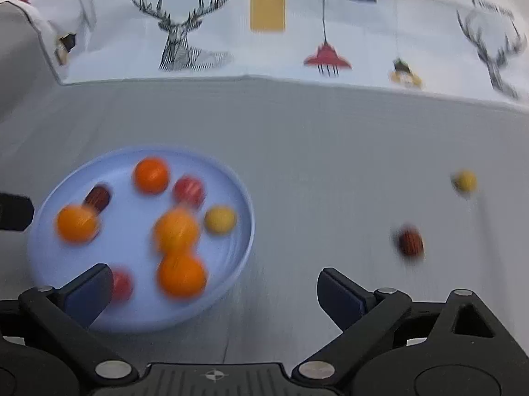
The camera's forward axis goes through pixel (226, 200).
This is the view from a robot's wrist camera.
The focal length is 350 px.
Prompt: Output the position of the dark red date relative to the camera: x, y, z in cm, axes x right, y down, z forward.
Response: (17.3, 4.8, 27.3)

